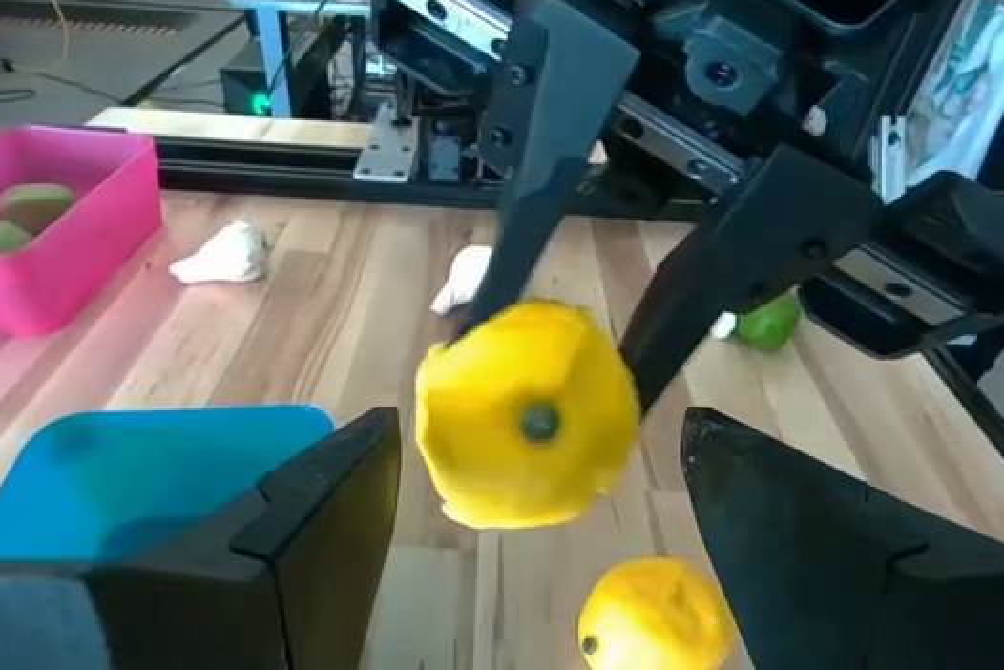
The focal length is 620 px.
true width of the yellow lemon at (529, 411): 1.6 inches
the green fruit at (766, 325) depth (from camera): 16.4 inches
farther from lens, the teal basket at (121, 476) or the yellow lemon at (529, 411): The teal basket
